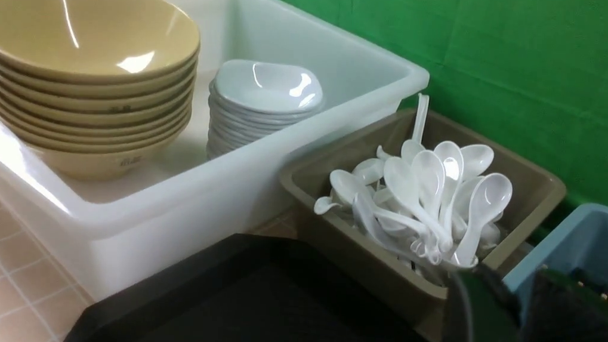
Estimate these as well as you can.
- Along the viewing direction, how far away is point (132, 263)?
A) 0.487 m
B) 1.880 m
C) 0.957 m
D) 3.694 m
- A
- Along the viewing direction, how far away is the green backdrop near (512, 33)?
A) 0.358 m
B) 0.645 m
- B
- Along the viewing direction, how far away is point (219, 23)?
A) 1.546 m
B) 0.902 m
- B
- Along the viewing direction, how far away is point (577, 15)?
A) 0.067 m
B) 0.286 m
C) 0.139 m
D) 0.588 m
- D
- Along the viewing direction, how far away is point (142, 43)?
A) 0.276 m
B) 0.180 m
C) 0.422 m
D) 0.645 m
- D
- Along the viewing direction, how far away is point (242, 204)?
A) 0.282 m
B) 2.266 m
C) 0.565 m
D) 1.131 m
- C
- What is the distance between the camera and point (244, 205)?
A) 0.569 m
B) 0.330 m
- A
